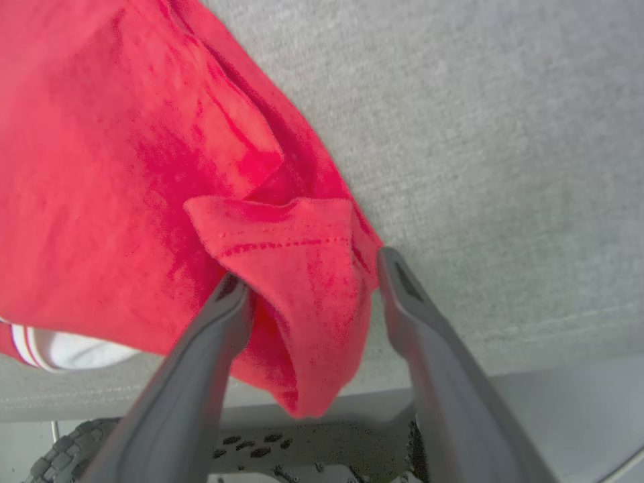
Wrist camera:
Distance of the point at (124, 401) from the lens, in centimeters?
16.6
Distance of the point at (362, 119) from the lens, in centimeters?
11.4
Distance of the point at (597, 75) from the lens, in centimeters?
9.7
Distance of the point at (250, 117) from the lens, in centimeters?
12.2
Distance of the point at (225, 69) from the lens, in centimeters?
12.5
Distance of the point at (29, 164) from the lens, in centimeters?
15.4
